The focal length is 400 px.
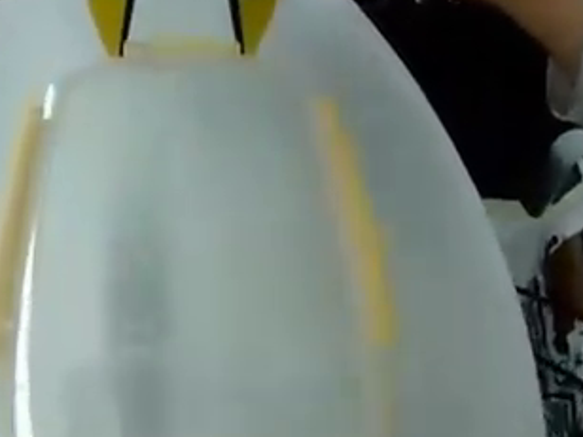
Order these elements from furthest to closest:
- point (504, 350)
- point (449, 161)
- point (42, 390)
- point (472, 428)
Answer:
point (449, 161) > point (504, 350) > point (472, 428) > point (42, 390)

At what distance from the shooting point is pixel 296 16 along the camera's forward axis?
0.374 meters

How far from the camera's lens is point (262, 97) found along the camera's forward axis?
0.892 ft

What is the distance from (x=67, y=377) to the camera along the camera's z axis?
14.5 centimetres

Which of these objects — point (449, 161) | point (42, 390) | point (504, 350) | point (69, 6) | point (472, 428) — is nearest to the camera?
point (42, 390)

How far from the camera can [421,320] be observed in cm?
22.5

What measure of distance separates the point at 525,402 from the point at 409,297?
4.32 inches

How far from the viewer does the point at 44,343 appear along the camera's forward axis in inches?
5.95

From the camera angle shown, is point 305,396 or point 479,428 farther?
point 479,428

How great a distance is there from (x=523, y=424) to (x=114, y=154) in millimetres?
304

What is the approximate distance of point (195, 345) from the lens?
16.3cm

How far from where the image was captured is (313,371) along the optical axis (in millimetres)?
172

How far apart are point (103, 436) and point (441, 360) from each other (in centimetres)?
18.8

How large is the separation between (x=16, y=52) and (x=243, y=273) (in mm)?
352

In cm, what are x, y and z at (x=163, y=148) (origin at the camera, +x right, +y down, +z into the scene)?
(-7.2, -4.3, 22.2)

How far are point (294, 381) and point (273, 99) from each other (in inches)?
7.49

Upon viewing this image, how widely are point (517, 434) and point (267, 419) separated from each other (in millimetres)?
172

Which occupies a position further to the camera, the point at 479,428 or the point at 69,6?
the point at 69,6

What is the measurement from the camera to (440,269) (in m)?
0.245

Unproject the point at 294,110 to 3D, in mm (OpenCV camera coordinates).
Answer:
(5, -77, 278)

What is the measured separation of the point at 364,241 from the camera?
0.787 feet

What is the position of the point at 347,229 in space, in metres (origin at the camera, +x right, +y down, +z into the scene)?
(0.033, 0.006, 0.234)

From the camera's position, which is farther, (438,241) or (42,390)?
(438,241)
